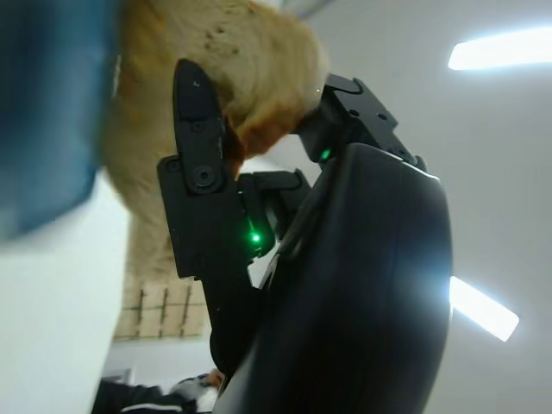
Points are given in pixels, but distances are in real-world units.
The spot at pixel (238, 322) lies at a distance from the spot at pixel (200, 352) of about 380 centimeters.
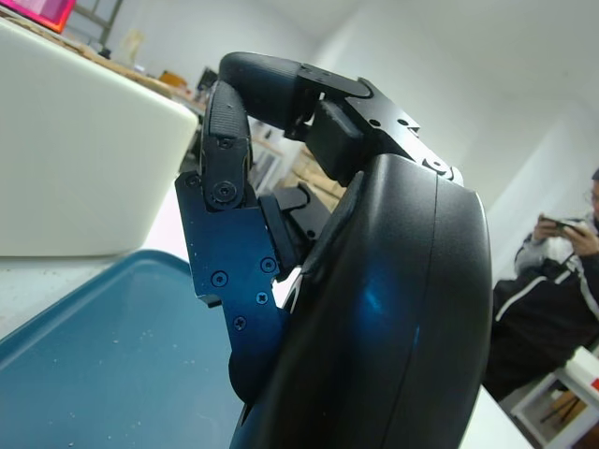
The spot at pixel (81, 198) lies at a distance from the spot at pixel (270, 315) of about 23 centimeters.
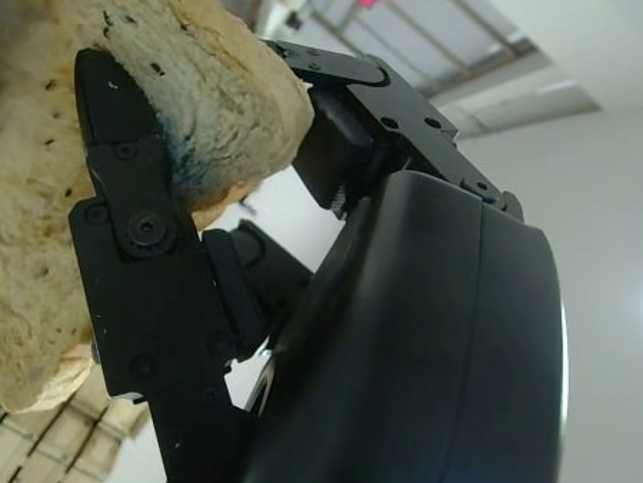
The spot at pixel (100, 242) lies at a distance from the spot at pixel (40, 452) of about 333 centimeters.
